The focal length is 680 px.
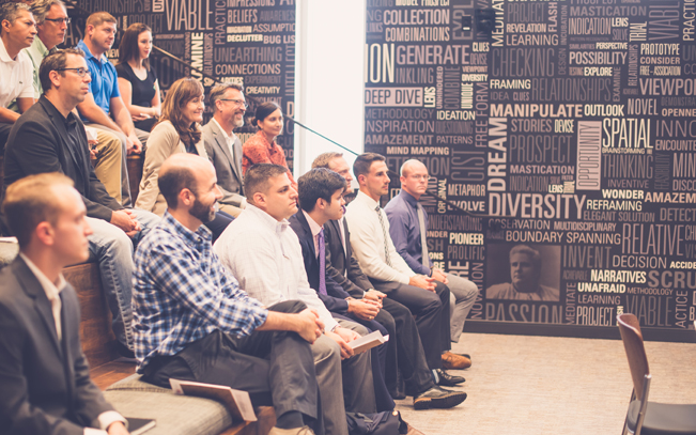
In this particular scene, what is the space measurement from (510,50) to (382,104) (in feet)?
3.80

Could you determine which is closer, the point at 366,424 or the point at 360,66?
the point at 366,424

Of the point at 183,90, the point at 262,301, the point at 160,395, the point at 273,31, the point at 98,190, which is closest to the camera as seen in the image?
the point at 160,395

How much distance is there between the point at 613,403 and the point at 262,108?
2974 millimetres

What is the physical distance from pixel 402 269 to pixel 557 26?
2638 mm

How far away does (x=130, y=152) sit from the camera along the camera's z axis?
4.38 meters

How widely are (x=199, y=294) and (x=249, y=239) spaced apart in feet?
1.81

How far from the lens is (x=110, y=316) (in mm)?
3100

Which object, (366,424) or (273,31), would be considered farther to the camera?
(273,31)

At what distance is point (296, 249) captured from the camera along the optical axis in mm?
3135

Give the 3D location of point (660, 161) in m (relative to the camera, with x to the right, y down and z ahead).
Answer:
(2.56, -0.46, 5.64)

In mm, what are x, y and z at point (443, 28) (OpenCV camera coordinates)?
(809, -1610, 5823)

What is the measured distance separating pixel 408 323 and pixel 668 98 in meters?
3.23

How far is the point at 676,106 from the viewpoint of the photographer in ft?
18.4

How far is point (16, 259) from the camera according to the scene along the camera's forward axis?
5.23ft

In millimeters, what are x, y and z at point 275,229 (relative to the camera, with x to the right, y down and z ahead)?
(-319, 52, 2973)

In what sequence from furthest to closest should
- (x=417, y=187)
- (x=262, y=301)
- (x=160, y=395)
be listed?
1. (x=417, y=187)
2. (x=262, y=301)
3. (x=160, y=395)

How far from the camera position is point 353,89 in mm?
6049

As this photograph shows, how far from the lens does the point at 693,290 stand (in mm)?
5635

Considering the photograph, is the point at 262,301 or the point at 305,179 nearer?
the point at 262,301

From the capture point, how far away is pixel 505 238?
584 cm

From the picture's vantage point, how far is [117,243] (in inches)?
115

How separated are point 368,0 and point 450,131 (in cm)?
134
